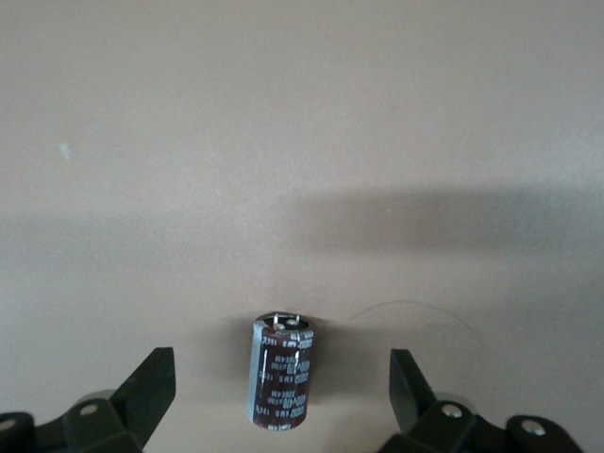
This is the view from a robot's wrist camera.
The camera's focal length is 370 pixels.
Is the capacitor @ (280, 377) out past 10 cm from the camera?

Yep

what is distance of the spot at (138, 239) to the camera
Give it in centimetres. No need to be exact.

20 cm

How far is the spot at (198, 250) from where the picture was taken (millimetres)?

192 mm

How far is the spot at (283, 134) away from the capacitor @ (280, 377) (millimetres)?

115 mm

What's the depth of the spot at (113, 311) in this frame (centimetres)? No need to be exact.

20 cm

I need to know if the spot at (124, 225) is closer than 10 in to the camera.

Yep

